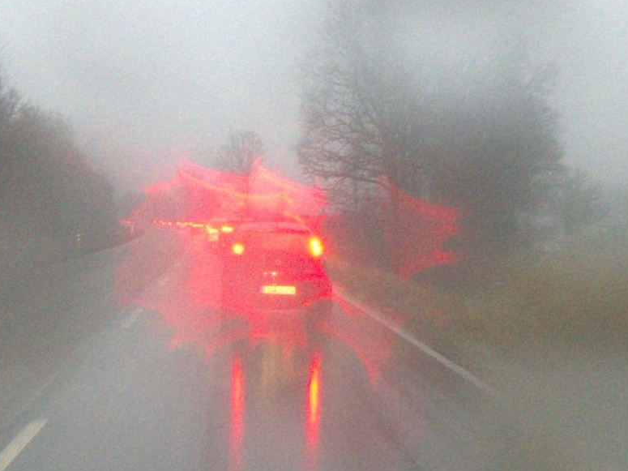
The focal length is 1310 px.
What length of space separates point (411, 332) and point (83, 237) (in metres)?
40.8

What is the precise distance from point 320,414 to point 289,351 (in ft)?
3.12

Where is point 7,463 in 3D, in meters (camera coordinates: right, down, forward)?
(-1.90, 1.35, 8.10)

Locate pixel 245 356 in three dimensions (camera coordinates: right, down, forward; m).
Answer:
(-0.97, 1.63, 18.54)

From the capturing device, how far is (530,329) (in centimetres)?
1578

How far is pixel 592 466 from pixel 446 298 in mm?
14561

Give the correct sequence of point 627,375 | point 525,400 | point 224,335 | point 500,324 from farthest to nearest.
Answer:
point 224,335
point 500,324
point 627,375
point 525,400

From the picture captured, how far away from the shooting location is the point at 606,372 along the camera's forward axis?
554 inches

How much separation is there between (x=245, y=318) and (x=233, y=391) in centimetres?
98

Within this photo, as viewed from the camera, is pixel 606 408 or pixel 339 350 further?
pixel 339 350

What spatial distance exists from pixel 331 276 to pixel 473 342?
8.96 feet

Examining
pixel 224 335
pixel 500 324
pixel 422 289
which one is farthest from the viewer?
pixel 422 289

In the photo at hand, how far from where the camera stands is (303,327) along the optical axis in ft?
60.7

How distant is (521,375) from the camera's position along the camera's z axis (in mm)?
12803

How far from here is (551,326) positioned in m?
17.8

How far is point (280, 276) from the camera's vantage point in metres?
18.5

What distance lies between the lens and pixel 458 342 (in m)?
16.2

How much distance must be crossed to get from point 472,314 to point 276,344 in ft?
9.89

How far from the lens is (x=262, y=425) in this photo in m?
18.4

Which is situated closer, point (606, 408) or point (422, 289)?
point (606, 408)

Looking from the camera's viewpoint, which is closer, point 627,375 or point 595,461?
point 595,461

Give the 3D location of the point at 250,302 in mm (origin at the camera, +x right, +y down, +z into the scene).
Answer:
(-899, 907, 18494)

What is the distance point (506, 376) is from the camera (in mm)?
13370
